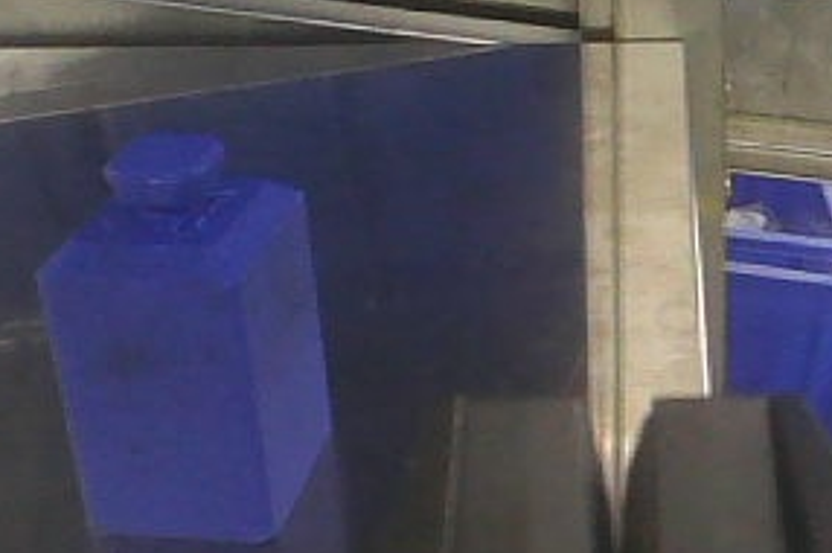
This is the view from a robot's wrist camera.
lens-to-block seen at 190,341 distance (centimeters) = 30.3
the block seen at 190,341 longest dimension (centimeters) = 9.2
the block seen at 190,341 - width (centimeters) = 5.8
